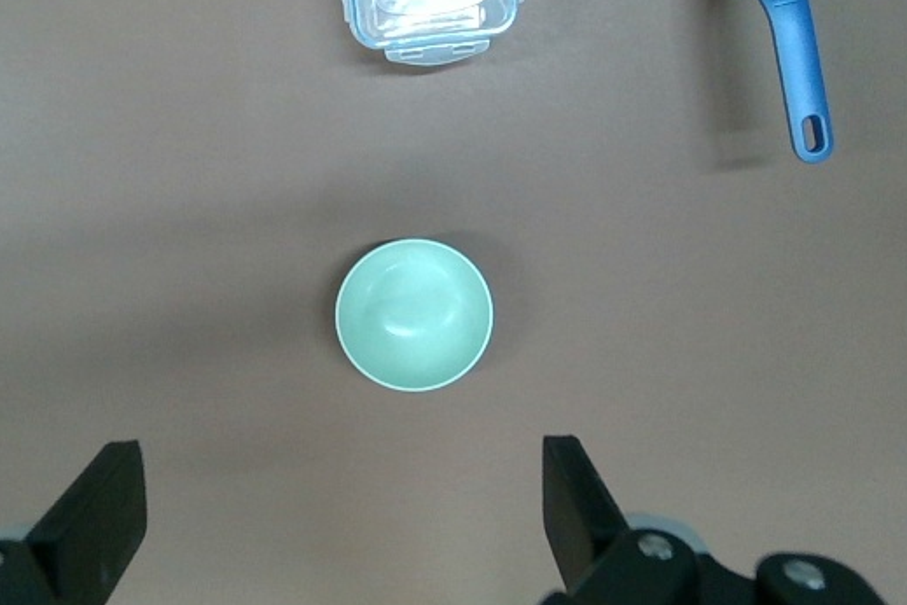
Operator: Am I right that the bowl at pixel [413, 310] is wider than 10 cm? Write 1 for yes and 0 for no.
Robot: 1
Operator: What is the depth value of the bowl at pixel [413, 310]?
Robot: 61.8 cm
